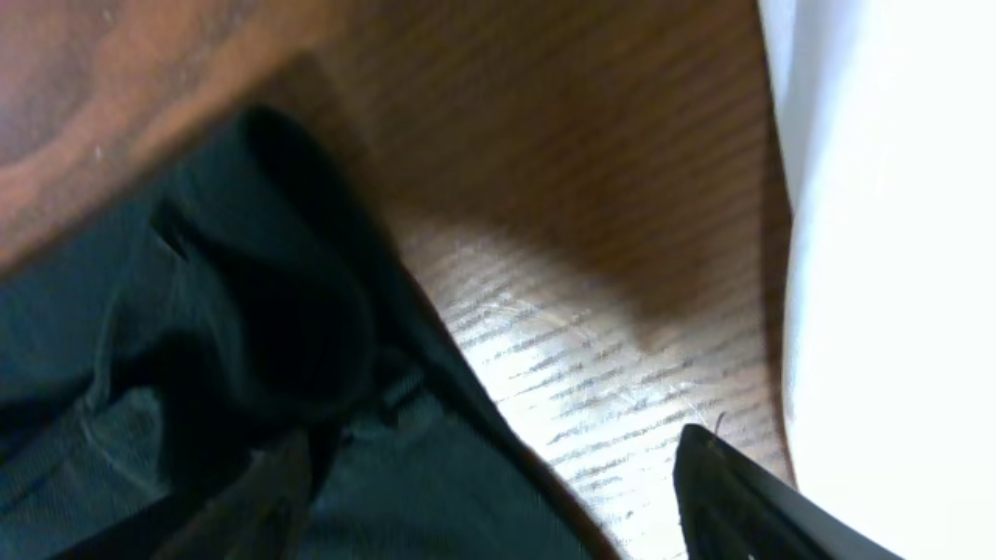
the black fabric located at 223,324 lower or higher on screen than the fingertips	higher
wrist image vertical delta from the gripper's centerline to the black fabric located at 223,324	10 millimeters up
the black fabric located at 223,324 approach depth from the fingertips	33 millimeters
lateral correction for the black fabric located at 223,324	left
